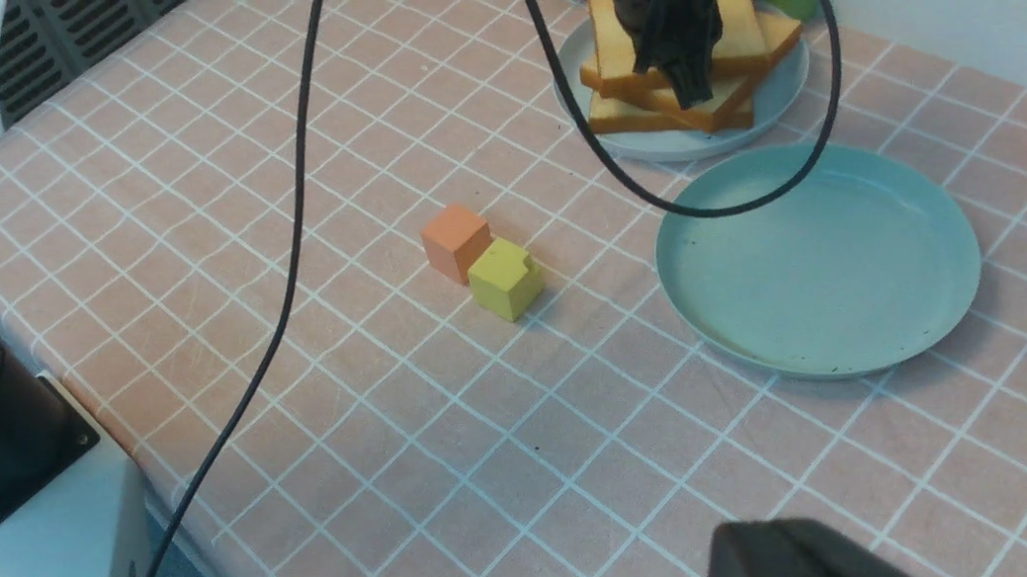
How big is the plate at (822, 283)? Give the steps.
True size ≈ 18.0 cm
Edge pixels: (692, 327), (962, 212)
Apparent size = √((962 − 692)² + (327 − 212)²) = 293 px
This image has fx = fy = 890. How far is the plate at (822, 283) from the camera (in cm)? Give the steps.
Distance = focal length × true size ÷ apparent size = 890 × 18.0 ÷ 293 = 54.7 cm
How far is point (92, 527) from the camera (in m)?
0.58
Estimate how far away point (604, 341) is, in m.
0.58
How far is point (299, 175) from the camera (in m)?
0.66
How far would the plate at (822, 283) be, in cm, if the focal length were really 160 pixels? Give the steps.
Distance = focal length × true size ÷ apparent size = 160 × 18.0 ÷ 293 = 9.8 cm
